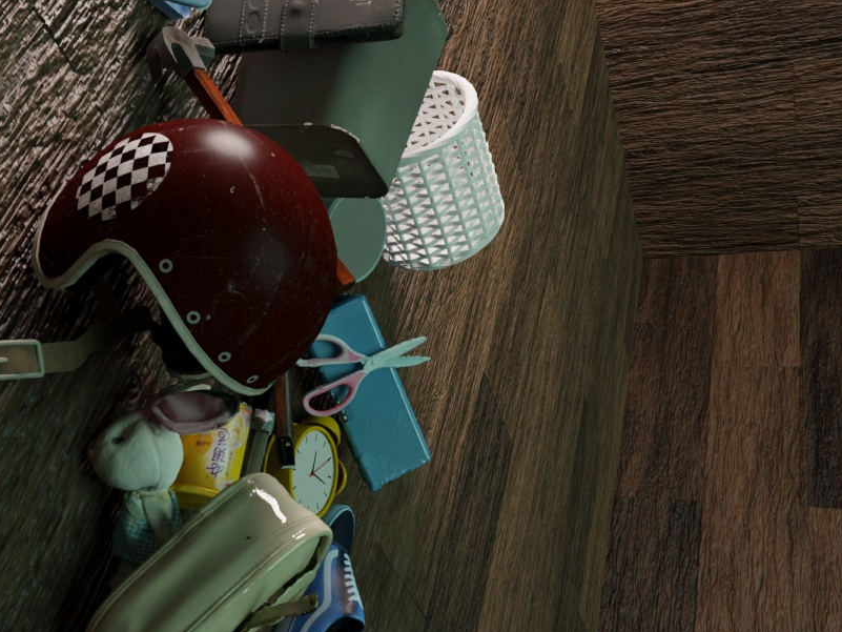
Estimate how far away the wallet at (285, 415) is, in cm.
105.1
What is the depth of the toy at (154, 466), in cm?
84.0
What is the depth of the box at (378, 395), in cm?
120.5
